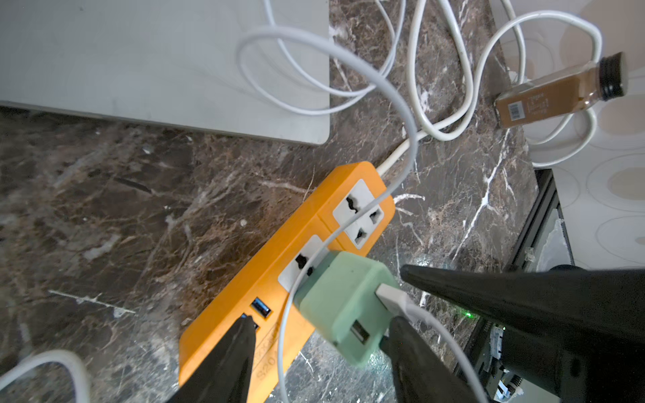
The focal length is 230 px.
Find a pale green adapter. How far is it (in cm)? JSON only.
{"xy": [337, 301], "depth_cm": 10.3}
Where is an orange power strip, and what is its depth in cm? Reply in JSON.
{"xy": [254, 296], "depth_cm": 12.0}
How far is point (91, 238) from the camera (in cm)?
11.0
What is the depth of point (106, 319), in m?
0.113
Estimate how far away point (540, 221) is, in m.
0.395
